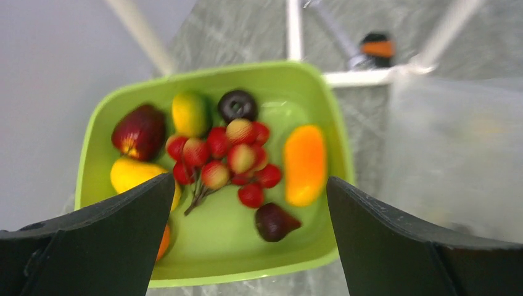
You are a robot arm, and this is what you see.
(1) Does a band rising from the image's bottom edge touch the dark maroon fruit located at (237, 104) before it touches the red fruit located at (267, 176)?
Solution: no
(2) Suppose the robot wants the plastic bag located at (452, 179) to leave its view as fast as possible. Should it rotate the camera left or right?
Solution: left
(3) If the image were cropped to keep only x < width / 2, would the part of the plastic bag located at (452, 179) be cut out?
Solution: yes
